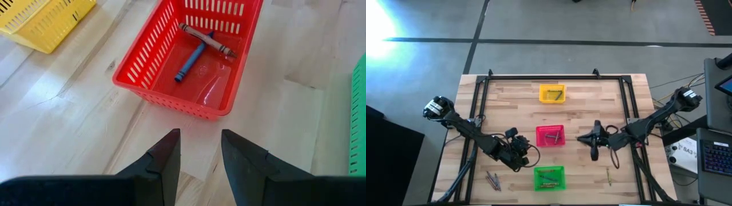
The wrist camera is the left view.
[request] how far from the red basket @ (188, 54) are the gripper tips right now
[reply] 15.7 centimeters
